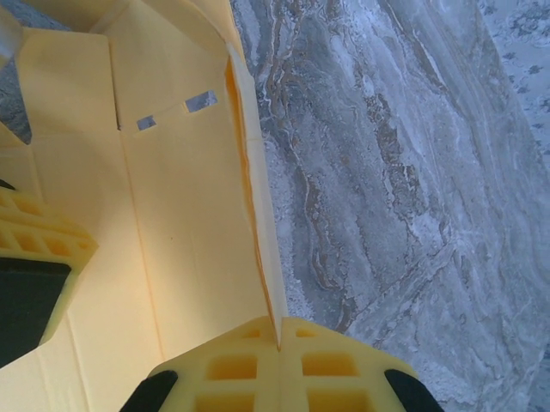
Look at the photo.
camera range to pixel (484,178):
37.1 centimetres
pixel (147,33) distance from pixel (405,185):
23.3 centimetres
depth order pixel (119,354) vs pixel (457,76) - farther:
pixel (457,76)
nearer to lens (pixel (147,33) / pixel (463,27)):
pixel (147,33)
